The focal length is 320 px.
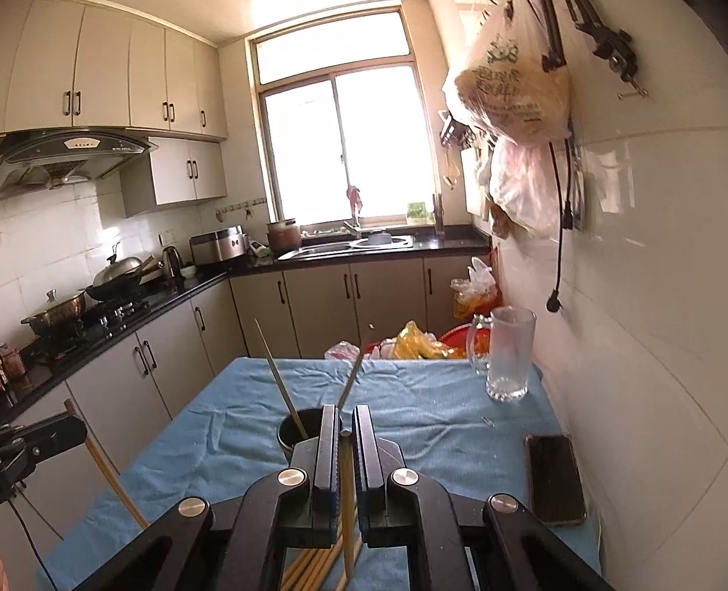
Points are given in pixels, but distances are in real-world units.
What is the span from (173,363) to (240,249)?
32.30 inches

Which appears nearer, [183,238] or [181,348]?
[181,348]

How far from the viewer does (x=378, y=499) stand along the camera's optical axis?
0.07 m

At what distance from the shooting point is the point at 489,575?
46 mm

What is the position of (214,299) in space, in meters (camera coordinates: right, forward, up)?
(-0.806, 1.598, -0.006)

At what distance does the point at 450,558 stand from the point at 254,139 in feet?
7.88

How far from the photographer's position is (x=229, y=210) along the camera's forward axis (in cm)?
217.4

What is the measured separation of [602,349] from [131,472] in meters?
0.86

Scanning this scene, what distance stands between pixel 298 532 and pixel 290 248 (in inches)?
80.06

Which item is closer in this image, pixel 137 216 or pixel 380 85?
pixel 137 216

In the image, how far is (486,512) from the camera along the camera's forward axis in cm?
6.1

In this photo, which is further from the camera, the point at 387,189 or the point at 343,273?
the point at 387,189

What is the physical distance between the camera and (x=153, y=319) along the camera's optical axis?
113.9 centimetres

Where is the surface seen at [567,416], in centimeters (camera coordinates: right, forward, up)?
(47.5, 58.3, -25.8)

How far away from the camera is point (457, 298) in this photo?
52.69 inches

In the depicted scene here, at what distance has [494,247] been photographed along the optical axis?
51.16 inches

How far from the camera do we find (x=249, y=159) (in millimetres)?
2038
